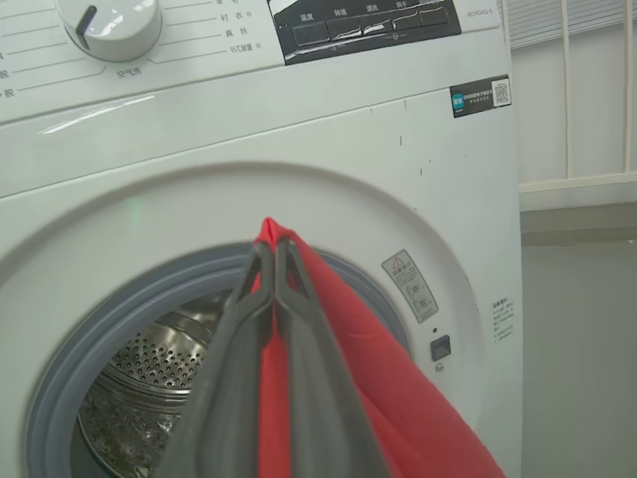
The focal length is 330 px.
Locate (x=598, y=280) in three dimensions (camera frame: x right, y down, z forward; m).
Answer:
(0.949, 0.141, 1.212)

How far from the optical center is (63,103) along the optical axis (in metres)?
0.173

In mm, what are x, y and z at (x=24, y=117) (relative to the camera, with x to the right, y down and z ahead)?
(-169, -70, 167)

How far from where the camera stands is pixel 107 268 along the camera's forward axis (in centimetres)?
21.7

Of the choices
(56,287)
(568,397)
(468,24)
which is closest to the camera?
(56,287)

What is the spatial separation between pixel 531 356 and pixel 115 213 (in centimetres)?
109.6

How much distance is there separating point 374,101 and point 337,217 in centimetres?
9.2

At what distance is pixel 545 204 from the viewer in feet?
5.529

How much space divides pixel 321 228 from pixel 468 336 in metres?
0.205

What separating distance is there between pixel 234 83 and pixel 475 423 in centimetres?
41.3

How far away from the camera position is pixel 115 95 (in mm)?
183

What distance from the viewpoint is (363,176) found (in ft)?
0.844

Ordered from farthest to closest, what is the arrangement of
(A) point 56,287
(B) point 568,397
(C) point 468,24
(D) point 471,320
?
(B) point 568,397
(D) point 471,320
(C) point 468,24
(A) point 56,287

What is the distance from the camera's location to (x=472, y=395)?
0.376 metres

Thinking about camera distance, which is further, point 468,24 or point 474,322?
point 474,322

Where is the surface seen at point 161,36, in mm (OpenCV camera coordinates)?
(-96, -124, 187)

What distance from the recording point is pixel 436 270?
329mm

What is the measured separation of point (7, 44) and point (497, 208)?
0.380m

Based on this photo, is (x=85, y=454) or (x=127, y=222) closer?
(x=127, y=222)

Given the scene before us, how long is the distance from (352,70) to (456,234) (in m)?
0.166

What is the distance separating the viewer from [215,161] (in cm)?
21.3

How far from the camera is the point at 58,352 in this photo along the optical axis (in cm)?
21.7

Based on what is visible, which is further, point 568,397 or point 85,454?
point 568,397
